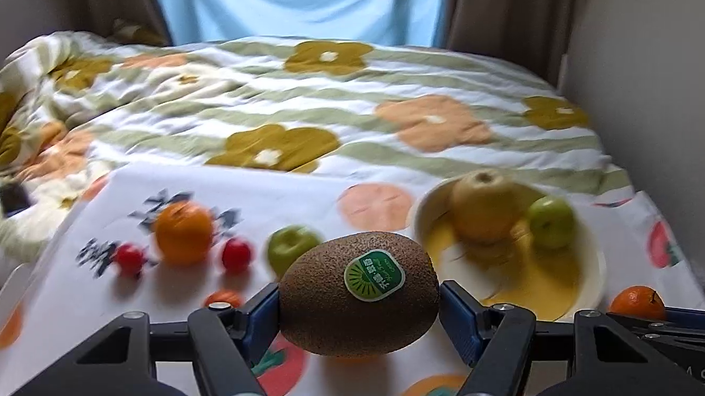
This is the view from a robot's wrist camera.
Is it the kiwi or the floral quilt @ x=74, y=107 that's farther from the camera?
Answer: floral quilt
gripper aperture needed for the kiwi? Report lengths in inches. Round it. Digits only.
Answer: 2
